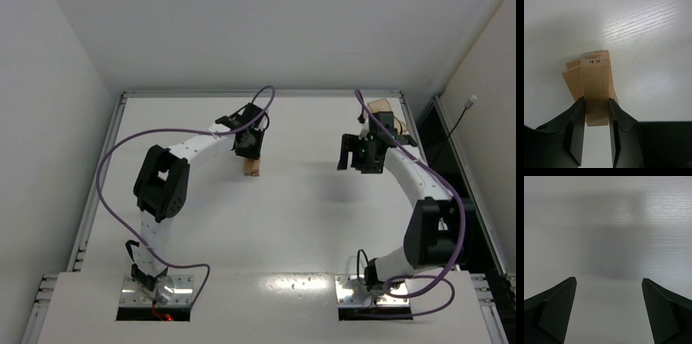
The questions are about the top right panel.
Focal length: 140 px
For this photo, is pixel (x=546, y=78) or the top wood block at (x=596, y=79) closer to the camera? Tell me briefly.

Looks like the top wood block at (x=596, y=79).

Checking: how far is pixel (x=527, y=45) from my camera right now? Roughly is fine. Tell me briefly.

Close to 18 cm.

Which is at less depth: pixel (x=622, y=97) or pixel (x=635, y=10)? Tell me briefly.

It looks like pixel (x=635, y=10) is nearer.

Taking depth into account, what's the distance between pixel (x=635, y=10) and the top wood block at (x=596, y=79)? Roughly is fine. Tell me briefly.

roughly 12 cm

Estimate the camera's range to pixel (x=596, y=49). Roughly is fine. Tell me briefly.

About 19 cm from the camera.

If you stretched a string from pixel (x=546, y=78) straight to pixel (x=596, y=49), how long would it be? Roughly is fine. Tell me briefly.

It comes to 8 cm.

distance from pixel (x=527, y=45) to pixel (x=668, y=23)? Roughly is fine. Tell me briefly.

Straight line: 19 cm.

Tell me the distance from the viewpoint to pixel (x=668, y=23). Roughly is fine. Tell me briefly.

Approximately 19 cm.

